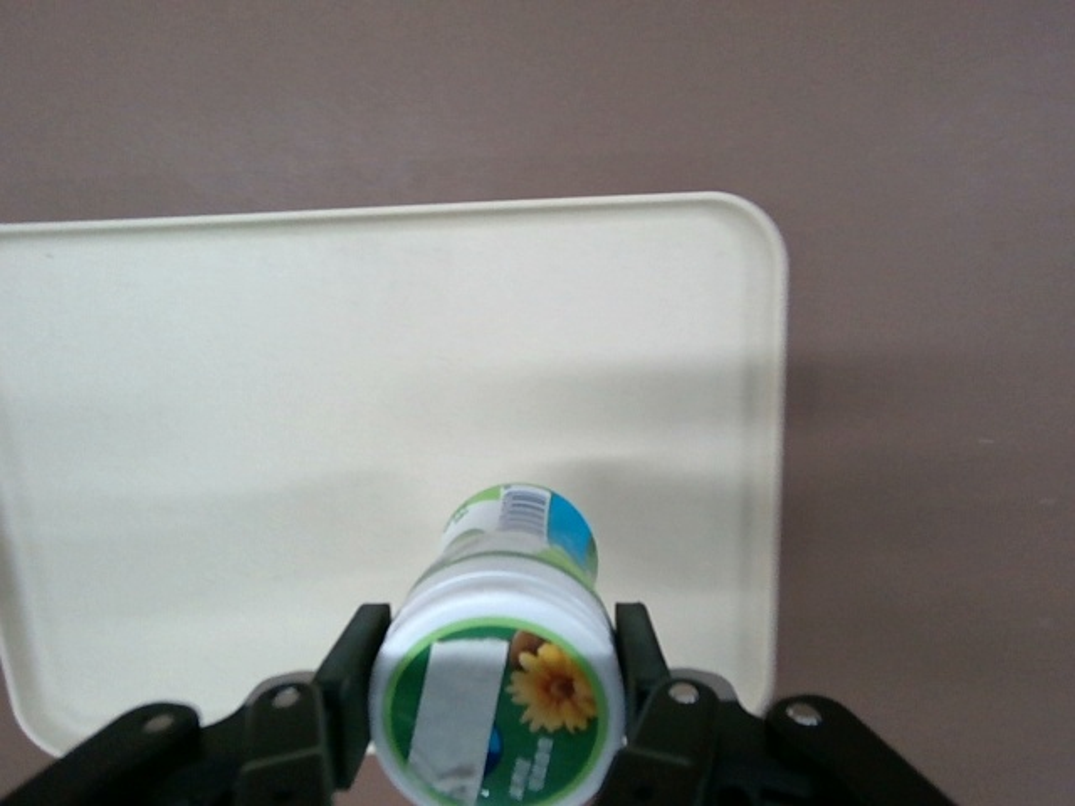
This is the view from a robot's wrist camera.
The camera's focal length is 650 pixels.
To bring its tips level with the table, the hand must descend 15.9 centimeters.
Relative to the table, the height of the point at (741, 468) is 0.0 centimeters.
